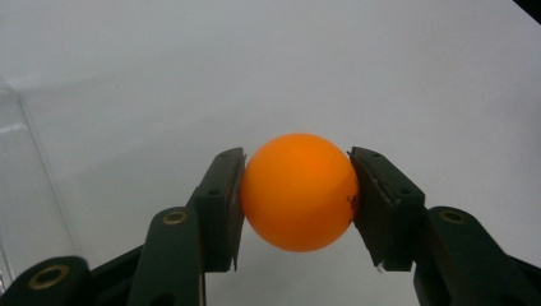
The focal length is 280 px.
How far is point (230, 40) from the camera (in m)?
0.230
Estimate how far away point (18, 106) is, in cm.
16.6
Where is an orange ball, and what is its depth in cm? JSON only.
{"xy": [299, 186], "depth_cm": 7.9}
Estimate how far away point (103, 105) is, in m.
0.180
